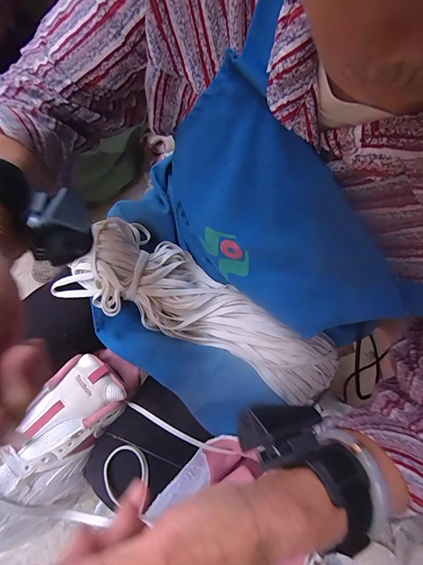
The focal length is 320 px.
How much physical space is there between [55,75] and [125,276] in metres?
0.200

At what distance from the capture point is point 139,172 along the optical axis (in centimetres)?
97.6

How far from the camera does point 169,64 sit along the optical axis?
23.7cm

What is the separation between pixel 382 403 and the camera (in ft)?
0.868

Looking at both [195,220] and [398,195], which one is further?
[195,220]

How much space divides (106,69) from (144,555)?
31.6 cm

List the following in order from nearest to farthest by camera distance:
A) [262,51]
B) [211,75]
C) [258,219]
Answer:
1. [262,51]
2. [211,75]
3. [258,219]

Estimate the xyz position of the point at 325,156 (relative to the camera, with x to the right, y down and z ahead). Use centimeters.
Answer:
(7.9, -8.7, 21.9)

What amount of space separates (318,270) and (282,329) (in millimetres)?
126

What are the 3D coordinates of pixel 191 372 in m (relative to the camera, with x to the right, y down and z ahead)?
(-0.023, 0.106, 0.374)

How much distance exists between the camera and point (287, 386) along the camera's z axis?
395 millimetres

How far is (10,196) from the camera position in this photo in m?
0.202

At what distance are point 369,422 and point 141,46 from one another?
0.338 metres

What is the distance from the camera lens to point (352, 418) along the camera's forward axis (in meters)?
0.264

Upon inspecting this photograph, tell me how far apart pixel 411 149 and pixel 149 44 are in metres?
0.190

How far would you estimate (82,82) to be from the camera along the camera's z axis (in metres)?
0.259

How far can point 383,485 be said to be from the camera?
0.669 ft

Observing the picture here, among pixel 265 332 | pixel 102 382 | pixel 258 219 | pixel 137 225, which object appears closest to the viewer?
pixel 258 219

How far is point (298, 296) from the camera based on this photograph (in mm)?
309

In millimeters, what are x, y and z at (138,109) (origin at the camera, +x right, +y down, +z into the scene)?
(-73, -173, 318)

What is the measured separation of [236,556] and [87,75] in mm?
332

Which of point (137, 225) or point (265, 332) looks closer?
point (265, 332)
